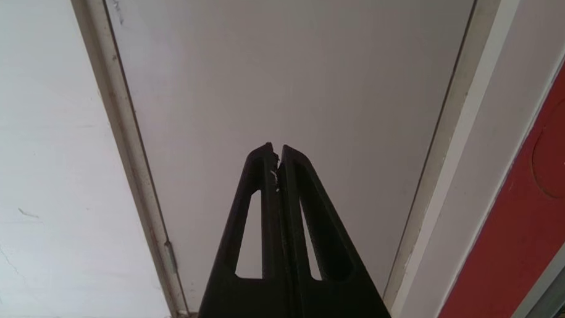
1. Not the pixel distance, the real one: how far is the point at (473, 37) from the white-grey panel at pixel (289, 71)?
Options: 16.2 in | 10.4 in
10.4 in
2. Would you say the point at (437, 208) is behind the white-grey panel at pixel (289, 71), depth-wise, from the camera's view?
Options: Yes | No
Yes
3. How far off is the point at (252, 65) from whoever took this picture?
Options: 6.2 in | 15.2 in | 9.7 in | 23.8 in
23.8 in
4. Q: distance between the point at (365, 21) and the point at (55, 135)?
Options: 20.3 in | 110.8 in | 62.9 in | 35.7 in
20.3 in
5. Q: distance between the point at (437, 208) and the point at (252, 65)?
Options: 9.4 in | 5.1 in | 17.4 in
17.4 in
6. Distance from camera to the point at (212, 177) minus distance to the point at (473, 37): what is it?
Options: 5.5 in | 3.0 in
5.5 in
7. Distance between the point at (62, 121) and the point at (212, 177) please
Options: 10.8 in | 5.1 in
10.8 in
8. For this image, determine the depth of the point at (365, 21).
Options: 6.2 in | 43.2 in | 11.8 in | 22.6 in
22.6 in
